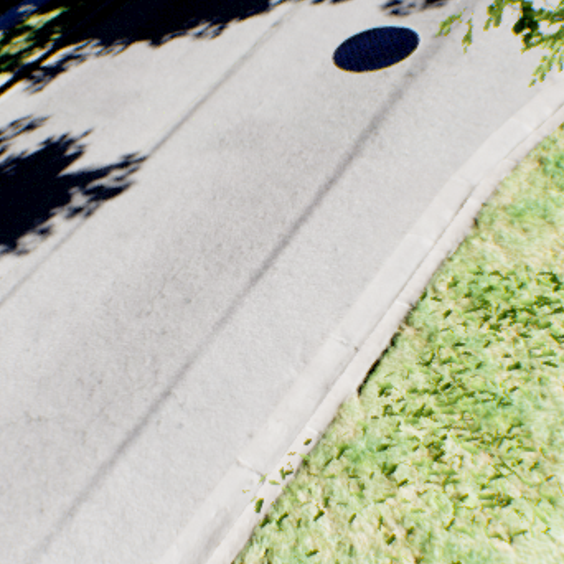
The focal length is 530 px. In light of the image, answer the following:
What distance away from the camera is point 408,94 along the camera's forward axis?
6.62m

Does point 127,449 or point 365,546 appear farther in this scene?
point 127,449

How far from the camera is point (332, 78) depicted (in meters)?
7.31

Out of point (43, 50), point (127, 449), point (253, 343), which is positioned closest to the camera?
point (127, 449)

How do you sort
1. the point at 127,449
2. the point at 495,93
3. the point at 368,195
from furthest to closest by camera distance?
the point at 495,93
the point at 368,195
the point at 127,449

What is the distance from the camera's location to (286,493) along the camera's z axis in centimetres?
364

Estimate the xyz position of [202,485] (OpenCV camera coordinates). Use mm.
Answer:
(-630, 1604, 3955)

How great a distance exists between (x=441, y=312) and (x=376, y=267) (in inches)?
33.4

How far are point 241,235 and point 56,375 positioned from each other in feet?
7.80

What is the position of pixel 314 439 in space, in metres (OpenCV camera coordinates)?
(0.24, 1.20, 3.87)

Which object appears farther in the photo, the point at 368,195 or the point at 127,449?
the point at 368,195

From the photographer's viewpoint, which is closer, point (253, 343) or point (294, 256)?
point (253, 343)

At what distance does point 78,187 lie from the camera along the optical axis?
718cm

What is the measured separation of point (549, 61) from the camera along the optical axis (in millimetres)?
3425

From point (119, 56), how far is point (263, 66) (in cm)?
312

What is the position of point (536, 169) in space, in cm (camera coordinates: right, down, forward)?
(237, -102, 518)

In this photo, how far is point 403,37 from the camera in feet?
24.6

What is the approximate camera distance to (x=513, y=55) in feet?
21.7

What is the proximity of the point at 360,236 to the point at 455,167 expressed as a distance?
4.16 ft

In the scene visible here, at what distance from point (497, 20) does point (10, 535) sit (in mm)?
4810

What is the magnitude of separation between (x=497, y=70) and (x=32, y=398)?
6231 millimetres

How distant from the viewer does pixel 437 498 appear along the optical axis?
3.39 metres

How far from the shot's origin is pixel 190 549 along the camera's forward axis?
3.64 meters
